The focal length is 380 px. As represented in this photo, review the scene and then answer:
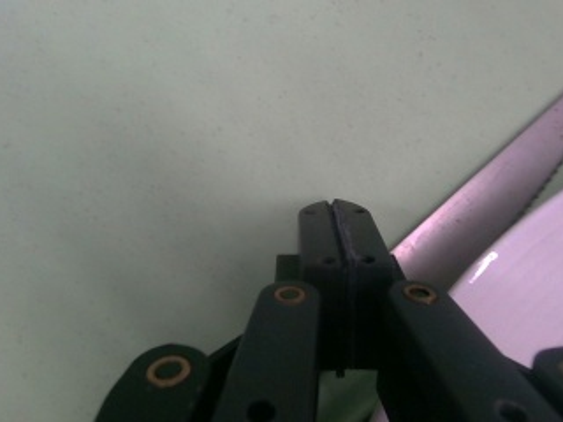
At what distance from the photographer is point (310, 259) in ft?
0.25

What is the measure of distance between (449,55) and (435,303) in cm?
7.9

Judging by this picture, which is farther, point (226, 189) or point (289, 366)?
point (226, 189)

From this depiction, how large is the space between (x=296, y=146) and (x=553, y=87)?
0.08 m

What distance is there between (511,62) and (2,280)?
165 mm

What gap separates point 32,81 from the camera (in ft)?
0.39

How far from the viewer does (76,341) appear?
0.381ft

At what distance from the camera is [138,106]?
0.12 m

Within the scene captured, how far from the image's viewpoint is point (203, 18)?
4.58 inches

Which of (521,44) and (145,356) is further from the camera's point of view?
(521,44)

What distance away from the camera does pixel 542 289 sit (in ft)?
0.26

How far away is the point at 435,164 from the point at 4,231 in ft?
0.43

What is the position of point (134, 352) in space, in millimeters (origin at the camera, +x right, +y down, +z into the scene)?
(-43, 42, 115)

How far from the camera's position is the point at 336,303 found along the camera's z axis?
0.07 metres

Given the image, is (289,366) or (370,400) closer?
(289,366)

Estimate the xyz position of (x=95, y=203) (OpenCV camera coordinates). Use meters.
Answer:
(-0.056, -0.002, 0.117)

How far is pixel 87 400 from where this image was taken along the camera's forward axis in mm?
115
